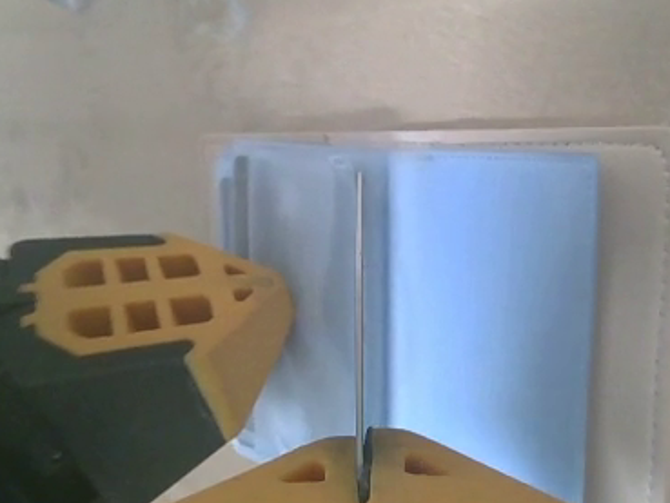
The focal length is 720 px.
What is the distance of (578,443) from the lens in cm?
14.9

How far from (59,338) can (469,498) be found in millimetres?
120

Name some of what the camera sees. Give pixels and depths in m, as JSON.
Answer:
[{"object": "open card holder", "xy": [487, 305], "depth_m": 0.162}]

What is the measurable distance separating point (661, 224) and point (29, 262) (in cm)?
15.1

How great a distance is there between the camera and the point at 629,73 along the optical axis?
13.4cm

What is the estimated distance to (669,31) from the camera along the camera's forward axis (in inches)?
5.00

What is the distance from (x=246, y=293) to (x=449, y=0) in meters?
0.09

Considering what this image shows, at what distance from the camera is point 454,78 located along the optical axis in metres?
0.17

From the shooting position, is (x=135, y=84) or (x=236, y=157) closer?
(x=236, y=157)

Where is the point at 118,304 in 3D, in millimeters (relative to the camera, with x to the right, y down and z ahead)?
(-53, 13, 178)

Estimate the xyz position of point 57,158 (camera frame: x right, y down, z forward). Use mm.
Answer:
(-139, -47, 361)

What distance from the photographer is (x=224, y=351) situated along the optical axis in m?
0.17

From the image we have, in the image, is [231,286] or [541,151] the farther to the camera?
[231,286]

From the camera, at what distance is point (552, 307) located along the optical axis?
0.15 m

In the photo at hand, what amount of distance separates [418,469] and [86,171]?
0.944 ft

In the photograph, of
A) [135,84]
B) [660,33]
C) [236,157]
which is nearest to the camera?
[660,33]

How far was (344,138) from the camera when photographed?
19.7 cm

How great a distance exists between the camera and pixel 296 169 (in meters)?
0.20
